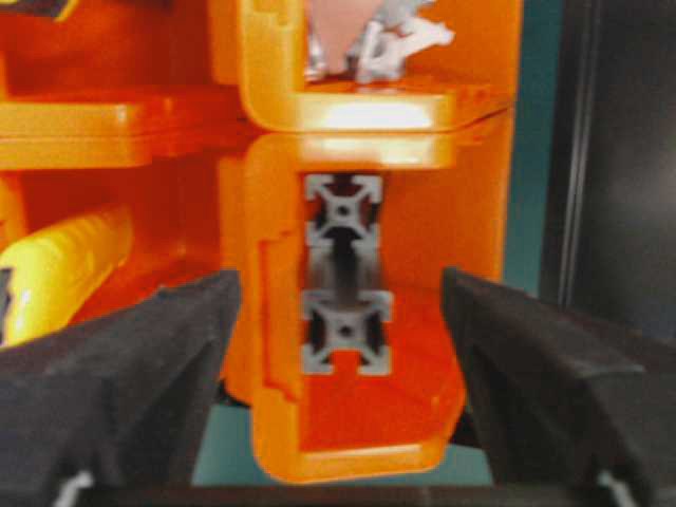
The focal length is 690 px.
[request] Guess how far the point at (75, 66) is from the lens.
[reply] 28.4 cm.
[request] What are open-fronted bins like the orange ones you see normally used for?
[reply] Storing and sorting small parts
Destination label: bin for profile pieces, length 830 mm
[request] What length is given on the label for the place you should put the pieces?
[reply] 830 mm
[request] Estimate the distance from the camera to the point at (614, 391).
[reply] I'd estimate 8.2 cm.
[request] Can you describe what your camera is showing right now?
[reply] Your dark gripper fingers are in front of orange open-fronted bins, one of which holds grey slotted metal pieces with X-shaped ends.
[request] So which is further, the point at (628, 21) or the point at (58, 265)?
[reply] It's the point at (628, 21).
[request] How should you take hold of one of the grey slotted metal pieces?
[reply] Grip it firmly by opposite sides
